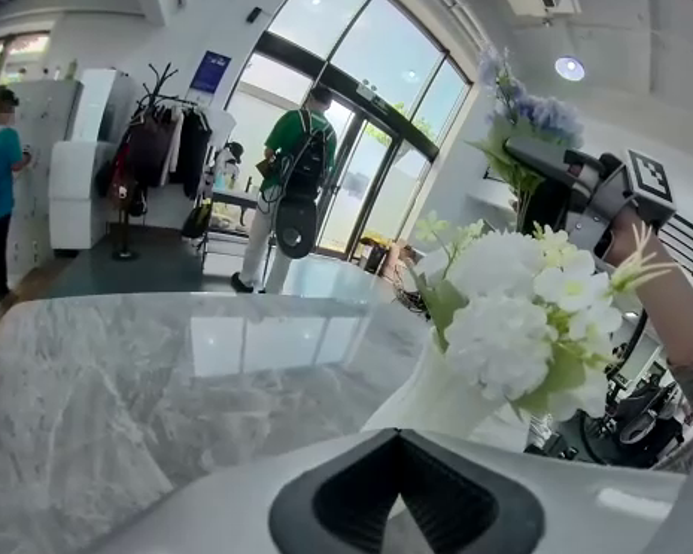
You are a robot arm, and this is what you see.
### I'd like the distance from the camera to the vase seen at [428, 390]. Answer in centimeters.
12.8 cm

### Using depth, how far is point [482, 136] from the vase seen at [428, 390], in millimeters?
5555 mm

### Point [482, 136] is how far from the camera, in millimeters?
3906 mm

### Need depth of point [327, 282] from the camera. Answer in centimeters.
299.1 cm

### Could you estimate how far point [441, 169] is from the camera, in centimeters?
393.4 cm

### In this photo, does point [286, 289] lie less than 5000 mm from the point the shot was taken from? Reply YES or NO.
YES

